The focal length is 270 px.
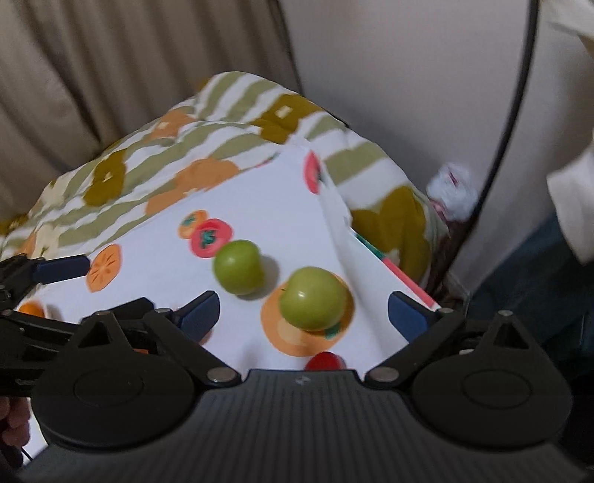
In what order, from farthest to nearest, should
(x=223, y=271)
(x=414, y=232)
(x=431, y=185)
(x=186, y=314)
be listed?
1. (x=431, y=185)
2. (x=414, y=232)
3. (x=223, y=271)
4. (x=186, y=314)

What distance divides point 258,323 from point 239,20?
133.9 centimetres

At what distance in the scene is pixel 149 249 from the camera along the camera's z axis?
0.345m

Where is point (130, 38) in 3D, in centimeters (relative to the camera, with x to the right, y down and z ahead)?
(-76.0, -84.5, 83.2)

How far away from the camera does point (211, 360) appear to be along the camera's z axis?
0.197ft

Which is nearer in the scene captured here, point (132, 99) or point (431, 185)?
point (431, 185)

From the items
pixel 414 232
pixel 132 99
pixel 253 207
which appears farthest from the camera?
pixel 132 99

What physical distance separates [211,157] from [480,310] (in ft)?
2.449

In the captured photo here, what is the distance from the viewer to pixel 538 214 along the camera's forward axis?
0.460m

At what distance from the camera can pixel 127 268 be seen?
0.332 metres

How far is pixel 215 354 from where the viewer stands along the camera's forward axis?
23.9cm

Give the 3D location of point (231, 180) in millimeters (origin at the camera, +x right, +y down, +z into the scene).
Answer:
(-103, -71, 399)

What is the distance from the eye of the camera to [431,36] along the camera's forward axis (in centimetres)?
47.8

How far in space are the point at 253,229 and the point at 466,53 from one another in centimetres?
56.4

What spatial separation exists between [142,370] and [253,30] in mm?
1440

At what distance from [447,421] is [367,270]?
0.578ft

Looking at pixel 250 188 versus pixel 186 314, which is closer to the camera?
pixel 186 314

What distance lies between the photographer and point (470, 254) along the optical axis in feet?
2.489

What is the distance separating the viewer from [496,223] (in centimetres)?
60.1

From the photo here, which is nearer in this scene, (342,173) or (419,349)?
(419,349)

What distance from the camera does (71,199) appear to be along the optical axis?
846mm

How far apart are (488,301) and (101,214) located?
1.053 m

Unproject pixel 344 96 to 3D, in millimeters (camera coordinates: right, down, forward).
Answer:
(173, -526, 1007)
